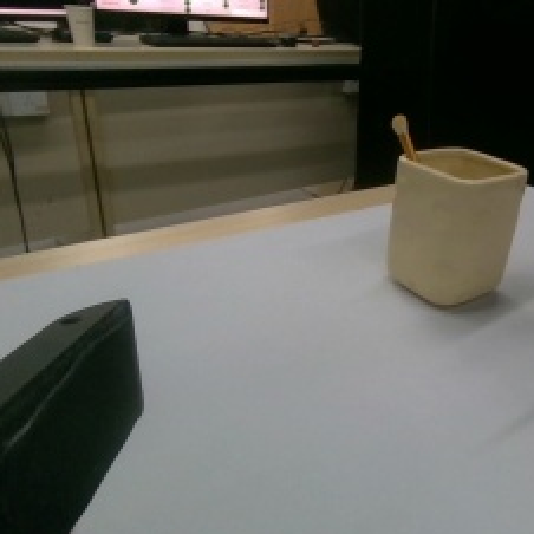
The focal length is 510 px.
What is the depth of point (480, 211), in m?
0.38
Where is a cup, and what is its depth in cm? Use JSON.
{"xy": [461, 187], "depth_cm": 36.9}
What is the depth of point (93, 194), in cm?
145.7
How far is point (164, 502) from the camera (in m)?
0.25
